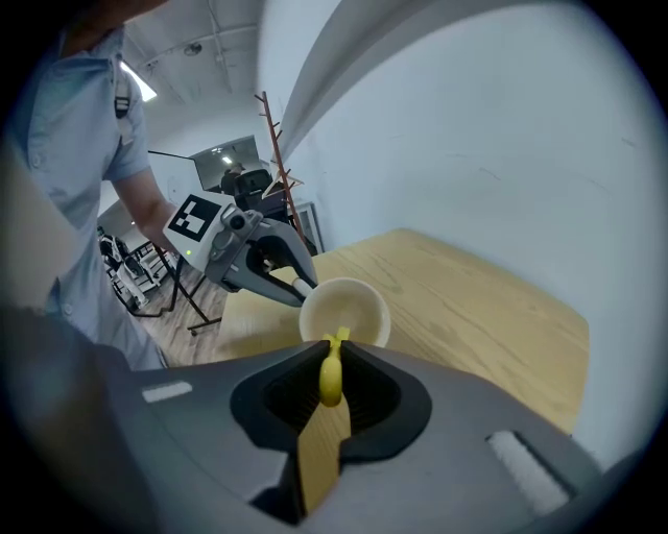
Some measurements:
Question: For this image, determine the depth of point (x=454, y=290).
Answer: About 26 centimetres from the camera.

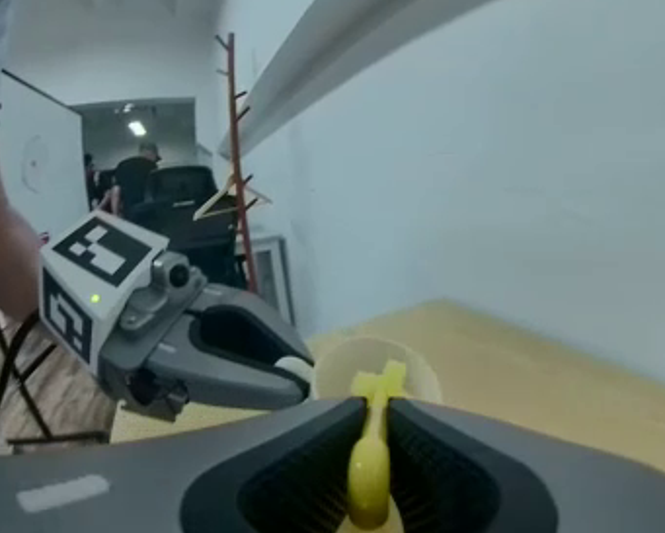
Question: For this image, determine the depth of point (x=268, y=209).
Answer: About 186 centimetres from the camera.

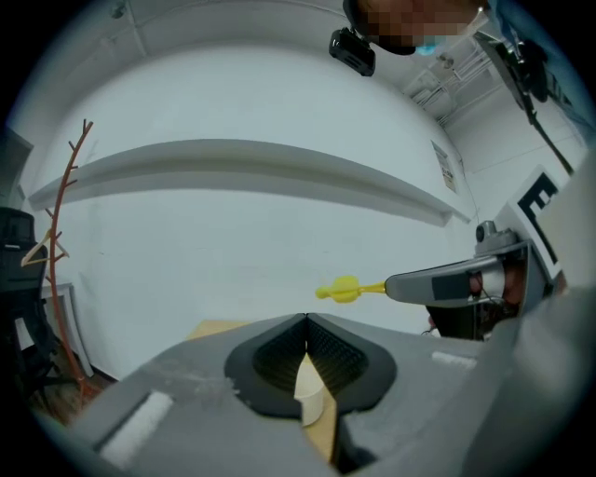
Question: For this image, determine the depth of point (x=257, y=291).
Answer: About 59 centimetres from the camera.

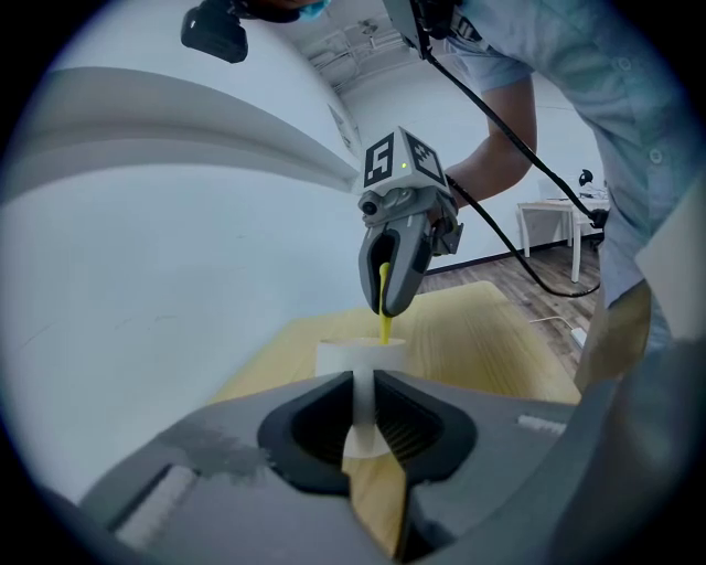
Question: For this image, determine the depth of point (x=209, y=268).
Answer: About 36 centimetres from the camera.

